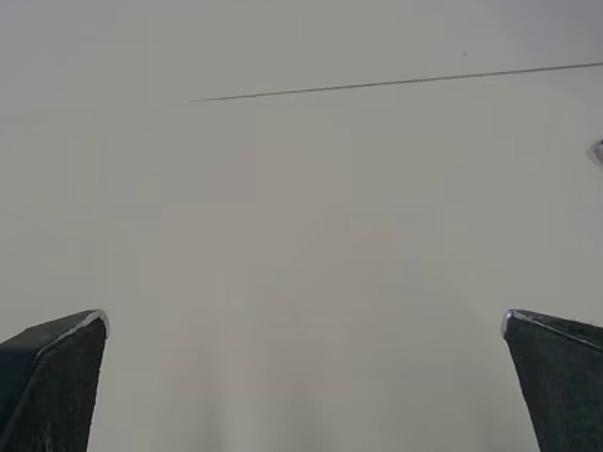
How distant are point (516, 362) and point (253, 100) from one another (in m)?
0.214

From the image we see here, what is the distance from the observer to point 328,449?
0.157 meters

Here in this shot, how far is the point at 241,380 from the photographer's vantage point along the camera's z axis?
17.3cm

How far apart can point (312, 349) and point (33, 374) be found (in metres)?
0.121

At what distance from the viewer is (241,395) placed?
0.556 ft

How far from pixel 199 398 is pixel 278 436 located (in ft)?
0.088

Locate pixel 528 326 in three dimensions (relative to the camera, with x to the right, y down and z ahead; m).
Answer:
(0.036, 0.016, 0.094)

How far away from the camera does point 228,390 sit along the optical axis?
170 millimetres

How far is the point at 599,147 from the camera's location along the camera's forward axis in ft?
0.802

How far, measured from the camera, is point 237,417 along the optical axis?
0.165m

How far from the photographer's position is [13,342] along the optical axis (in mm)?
73

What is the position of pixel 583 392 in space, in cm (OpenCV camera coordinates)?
(3.7, 2.2, 7.8)

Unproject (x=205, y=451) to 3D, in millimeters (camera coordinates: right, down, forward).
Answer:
(-27, 63, 157)

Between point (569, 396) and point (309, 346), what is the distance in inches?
4.17

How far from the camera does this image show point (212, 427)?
162 millimetres

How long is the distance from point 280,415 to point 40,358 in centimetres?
10.6

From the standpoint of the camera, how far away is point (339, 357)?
0.177m
